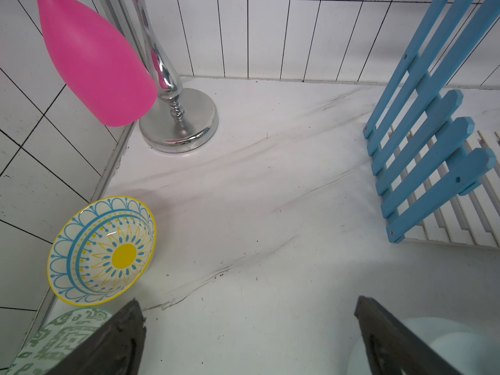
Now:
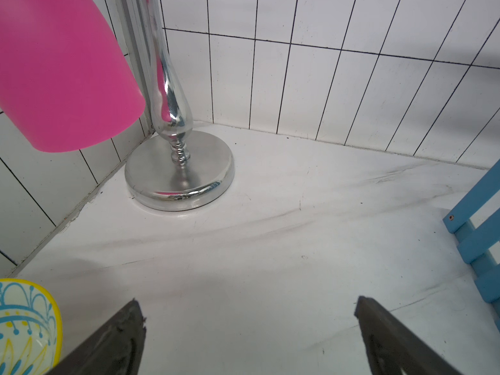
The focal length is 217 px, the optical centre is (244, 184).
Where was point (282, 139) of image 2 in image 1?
[252, 83]
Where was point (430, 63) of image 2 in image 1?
[361, 3]
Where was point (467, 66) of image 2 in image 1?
[389, 3]
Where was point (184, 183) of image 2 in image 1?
[183, 132]
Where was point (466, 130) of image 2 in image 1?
[393, 56]
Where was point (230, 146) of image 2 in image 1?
[212, 96]
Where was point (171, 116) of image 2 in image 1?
[167, 84]
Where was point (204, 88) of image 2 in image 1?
[181, 46]
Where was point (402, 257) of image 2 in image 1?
[331, 158]
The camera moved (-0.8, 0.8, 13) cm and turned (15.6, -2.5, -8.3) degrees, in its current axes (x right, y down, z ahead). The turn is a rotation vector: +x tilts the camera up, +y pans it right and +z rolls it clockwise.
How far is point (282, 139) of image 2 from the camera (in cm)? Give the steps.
In image 1: (252, 83)
Lens distortion: small, but non-square pixels can throw off triangulation
Estimated depth ~ 37.7 cm
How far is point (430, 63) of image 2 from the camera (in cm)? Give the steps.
In image 1: (361, 3)
Lens distortion: small, but non-square pixels can throw off triangulation
Estimated depth ~ 31.4 cm
